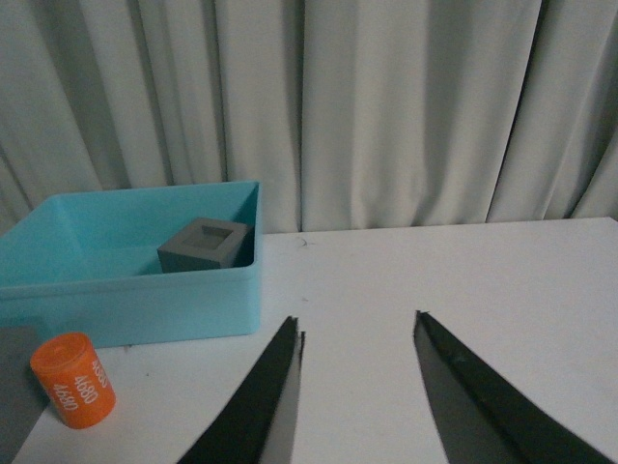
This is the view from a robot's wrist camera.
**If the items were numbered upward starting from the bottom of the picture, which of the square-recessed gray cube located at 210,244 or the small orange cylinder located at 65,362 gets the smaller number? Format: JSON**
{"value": "the small orange cylinder"}

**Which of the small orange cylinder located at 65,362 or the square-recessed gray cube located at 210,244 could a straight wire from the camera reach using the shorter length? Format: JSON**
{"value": "the small orange cylinder"}

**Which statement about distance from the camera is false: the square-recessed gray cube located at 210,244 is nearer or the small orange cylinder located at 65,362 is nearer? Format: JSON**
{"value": "the square-recessed gray cube is nearer"}

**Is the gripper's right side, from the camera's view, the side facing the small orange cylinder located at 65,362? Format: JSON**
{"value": "no"}

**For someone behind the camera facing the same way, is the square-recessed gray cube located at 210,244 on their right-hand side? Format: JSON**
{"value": "no"}

